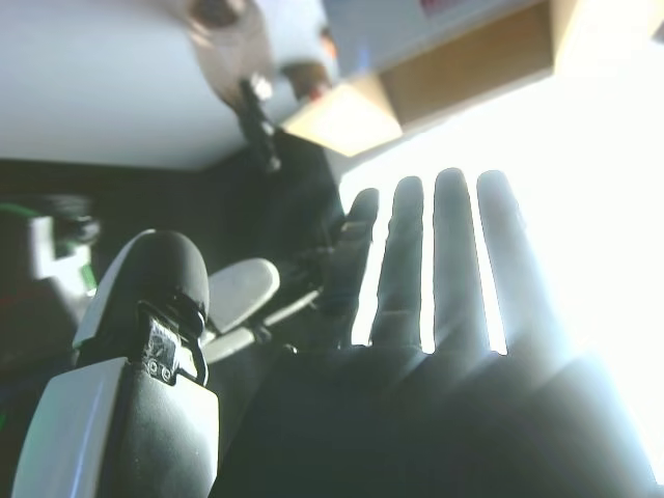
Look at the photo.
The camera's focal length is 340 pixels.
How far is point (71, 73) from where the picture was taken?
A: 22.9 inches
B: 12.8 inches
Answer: B
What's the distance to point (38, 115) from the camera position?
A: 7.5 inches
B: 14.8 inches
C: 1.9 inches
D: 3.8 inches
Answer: B
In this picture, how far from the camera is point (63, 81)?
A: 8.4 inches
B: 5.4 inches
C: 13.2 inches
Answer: C
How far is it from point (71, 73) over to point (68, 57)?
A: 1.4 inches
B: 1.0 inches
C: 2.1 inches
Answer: B
